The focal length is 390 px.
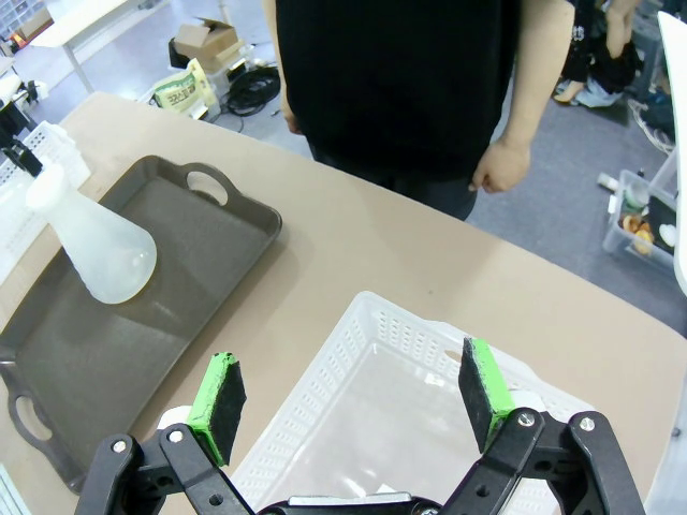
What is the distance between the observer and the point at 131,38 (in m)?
2.910

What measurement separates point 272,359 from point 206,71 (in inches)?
82.09

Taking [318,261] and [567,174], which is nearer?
[318,261]

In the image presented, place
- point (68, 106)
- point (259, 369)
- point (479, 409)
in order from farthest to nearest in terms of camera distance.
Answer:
point (68, 106) > point (259, 369) > point (479, 409)

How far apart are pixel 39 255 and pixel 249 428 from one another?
0.457m

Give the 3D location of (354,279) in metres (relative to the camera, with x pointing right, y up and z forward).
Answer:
(0.010, -0.013, 0.400)

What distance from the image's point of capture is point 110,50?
2859 mm

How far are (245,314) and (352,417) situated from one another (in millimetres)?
153

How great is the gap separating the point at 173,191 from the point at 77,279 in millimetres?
183

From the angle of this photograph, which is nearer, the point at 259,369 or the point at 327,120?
the point at 259,369

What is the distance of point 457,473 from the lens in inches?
11.59

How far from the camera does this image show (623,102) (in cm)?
170.3

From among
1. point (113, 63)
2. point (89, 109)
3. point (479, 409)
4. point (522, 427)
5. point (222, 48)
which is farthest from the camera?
point (113, 63)

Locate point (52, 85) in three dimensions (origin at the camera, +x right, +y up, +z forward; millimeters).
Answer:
(-2813, 1747, 2688)

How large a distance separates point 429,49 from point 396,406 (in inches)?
14.99

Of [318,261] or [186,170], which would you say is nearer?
[318,261]

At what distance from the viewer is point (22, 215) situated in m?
0.462

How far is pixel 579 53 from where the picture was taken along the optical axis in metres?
1.510

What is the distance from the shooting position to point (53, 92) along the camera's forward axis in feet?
8.750

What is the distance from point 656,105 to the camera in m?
1.531

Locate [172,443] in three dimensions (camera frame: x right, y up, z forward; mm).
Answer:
(-43, -44, 84)

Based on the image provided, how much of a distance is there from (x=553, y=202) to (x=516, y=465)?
5.343 ft

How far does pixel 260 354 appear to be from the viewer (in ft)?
1.220
